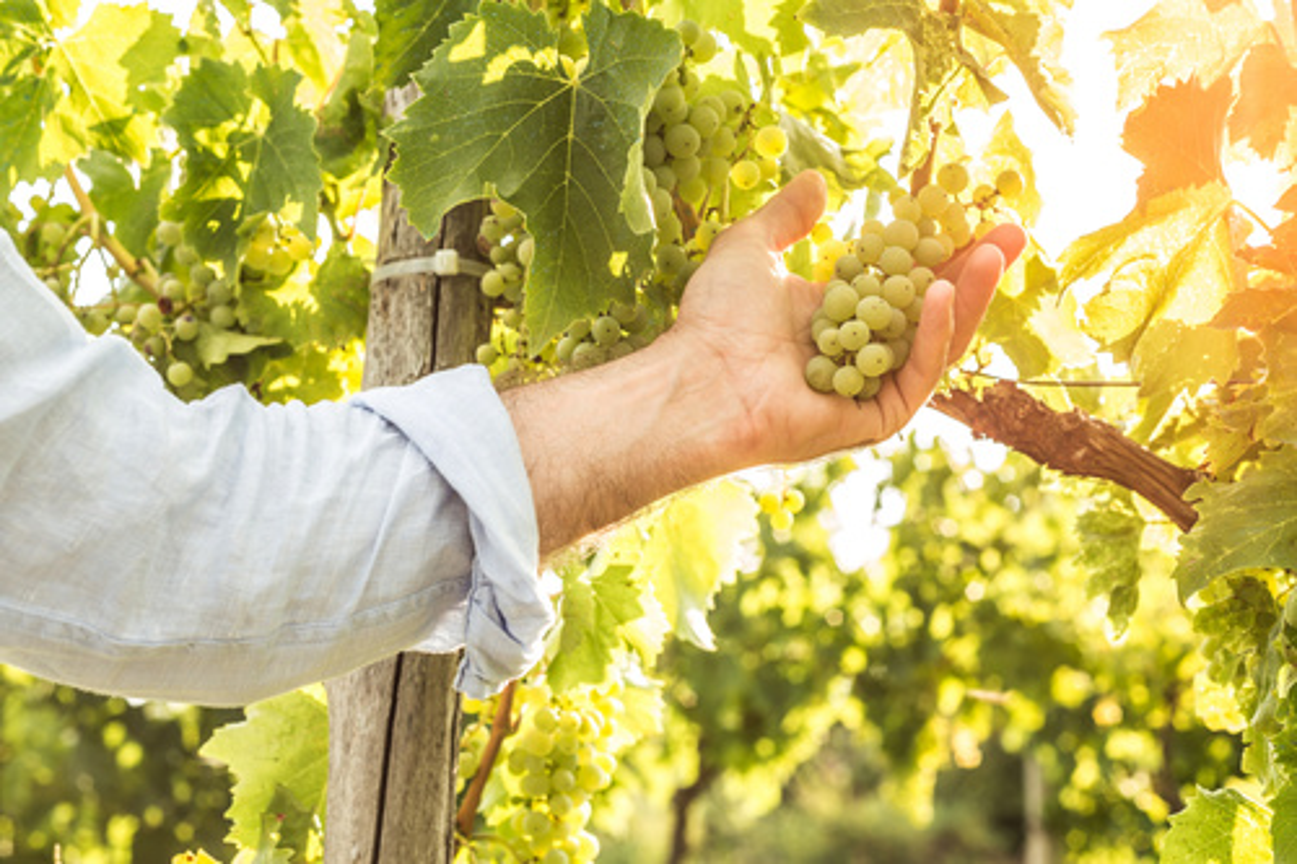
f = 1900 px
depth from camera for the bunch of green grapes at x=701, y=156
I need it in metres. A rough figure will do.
It's about 0.98 m away.
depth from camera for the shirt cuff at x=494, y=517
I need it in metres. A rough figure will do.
It's about 0.80 m away.
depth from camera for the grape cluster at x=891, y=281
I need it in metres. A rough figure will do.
It's about 0.90 m away.
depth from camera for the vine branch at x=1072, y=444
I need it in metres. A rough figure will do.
It's about 1.15 m away.
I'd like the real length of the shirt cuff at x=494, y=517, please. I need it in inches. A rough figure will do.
I'd say 5 in.
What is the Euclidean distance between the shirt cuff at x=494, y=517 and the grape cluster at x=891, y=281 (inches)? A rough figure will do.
Roughly 9 in in a straight line.
